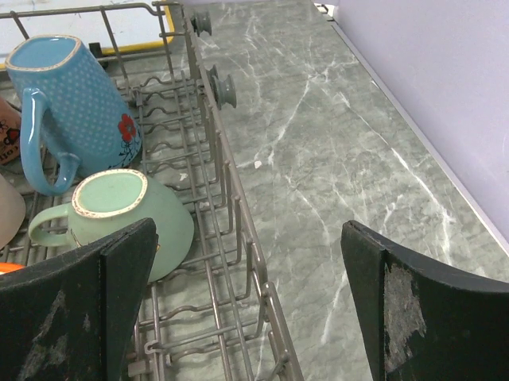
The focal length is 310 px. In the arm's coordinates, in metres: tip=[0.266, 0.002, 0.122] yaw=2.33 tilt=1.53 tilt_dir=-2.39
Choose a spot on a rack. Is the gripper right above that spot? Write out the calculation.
Rack: pixel (207, 319)
Where the gripper would land: (253, 243)
Error right in the image ≈ -0.033 m
Error up in the image ≈ -0.014 m
Image right, in the arm's axes = (cos(yaw), sin(yaw)) = (cos(2.33), sin(2.33)) = (-0.688, 0.725)
Image up, in the arm's axes = (-sin(yaw), cos(yaw)) = (-0.725, -0.688)
Move = error right * image right + error up * image up = -0.033 * (-0.688, 0.725) + (-0.014) * (-0.725, -0.688) = (0.033, -0.014) m
Goal = tip + move = (0.266, 0.002) + (0.033, -0.014) = (0.299, -0.012) m
Distance to move = sqrt(0.033^2 + (-0.014)^2) = 0.036 m
Lined up (within 0.02 m)? 0.036 >= 0.02, so no
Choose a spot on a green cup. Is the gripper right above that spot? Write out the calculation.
Green cup: pixel (112, 198)
Where the gripper would land: (253, 243)
Error right in the image ≈ -0.094 m
Error up in the image ≈ 0.042 m
Image right, in the arm's axes = (cos(yaw), sin(yaw)) = (cos(2.33), sin(2.33)) = (-0.688, 0.725)
Image up, in the arm's axes = (-sin(yaw), cos(yaw)) = (-0.725, -0.688)
Move = error right * image right + error up * image up = -0.094 * (-0.688, 0.725) + 0.042 * (-0.725, -0.688) = (0.034, -0.097) m
Goal = tip + move = (0.266, 0.002) + (0.034, -0.097) = (0.300, -0.095) m
Distance to move = sqrt(0.034^2 + (-0.097)^2) = 0.103 m
Lined up (within 0.02 m)? 0.103 >= 0.02, so no
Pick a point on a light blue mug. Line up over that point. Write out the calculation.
Light blue mug: pixel (75, 111)
Where the gripper would land: (253, 243)
Error right in the image ≈ -0.142 m
Error up in the image ≈ 0.119 m
Image right, in the arm's axes = (cos(yaw), sin(yaw)) = (cos(2.33), sin(2.33)) = (-0.688, 0.725)
Image up, in the arm's axes = (-sin(yaw), cos(yaw)) = (-0.725, -0.688)
Move = error right * image right + error up * image up = -0.142 * (-0.688, 0.725) + 0.119 * (-0.725, -0.688) = (0.011, -0.185) m
Goal = tip + move = (0.266, 0.002) + (0.011, -0.185) = (0.277, -0.183) m
Distance to move = sqrt(0.011^2 + (-0.185)^2) = 0.185 m
Already lined up (within 0.02 m)? 0.185 >= 0.02, so no
